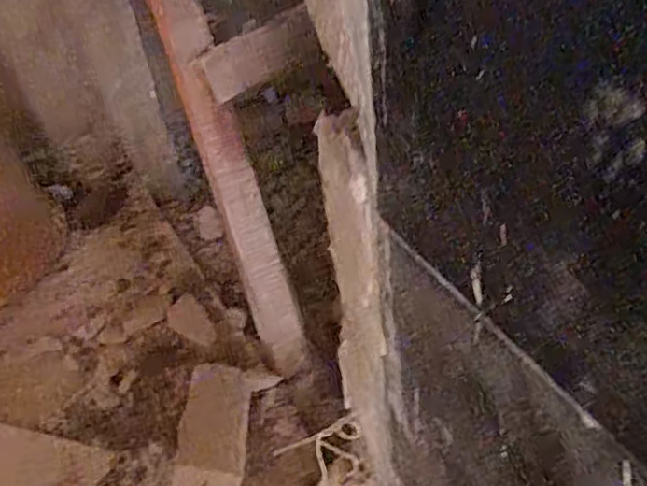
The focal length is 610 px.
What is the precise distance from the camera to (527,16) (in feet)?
0.92

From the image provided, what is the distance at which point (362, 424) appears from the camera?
599 mm

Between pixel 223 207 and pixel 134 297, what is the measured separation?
27.7 cm

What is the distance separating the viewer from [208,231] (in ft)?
3.81

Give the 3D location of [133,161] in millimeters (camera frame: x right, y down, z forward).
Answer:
(-395, -170, 1255)

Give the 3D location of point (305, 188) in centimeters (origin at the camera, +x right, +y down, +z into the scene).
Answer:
(-2.5, -7.5, 84.0)

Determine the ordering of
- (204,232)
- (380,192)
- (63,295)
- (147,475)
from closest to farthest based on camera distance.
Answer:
1. (380,192)
2. (147,475)
3. (63,295)
4. (204,232)

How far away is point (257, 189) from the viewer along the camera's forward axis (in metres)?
0.84

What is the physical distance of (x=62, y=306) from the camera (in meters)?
1.02

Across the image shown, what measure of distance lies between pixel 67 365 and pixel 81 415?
11.4cm

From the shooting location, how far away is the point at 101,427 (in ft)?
2.60

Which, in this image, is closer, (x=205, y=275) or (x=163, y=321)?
(x=163, y=321)

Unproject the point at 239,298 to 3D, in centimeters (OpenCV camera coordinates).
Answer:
(-15.1, 10.0, 109.6)

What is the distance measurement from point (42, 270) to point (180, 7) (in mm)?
563

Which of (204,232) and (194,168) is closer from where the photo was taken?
(204,232)

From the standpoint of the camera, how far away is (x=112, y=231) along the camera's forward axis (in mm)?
1121

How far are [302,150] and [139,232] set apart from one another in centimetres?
45.6

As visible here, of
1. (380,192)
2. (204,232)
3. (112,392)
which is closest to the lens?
(380,192)

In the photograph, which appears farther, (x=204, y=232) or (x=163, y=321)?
(x=204, y=232)

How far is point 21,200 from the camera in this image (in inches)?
47.14

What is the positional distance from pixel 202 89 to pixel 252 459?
470 mm

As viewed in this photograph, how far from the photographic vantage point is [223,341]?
2.979 ft
